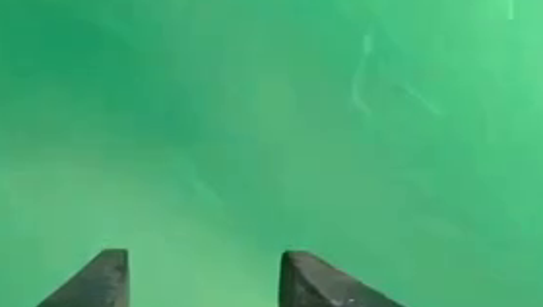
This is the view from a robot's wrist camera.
What's farther from the viewpoint: the spot at (538, 160) or the spot at (33, 271)?
=> The spot at (538, 160)
Depth-wise, the spot at (128, 216) or the spot at (433, 302): which comes first?
=> The spot at (128, 216)
camera-to-spot at (328, 239) minus camera-to-spot at (64, 214)?
=> 41 millimetres
Need depth of the spot at (276, 22) from the camera.
=> 229 millimetres
Could you work out the distance between the spot at (33, 271) and the spot at (538, 160)?
=> 210 millimetres
I'm wondering how far the spot at (328, 239) is from the spot at (276, 22).
=> 89 millimetres
Estimate the true distance between the spot at (64, 214) and the spot at (128, 216).
=> 23 millimetres
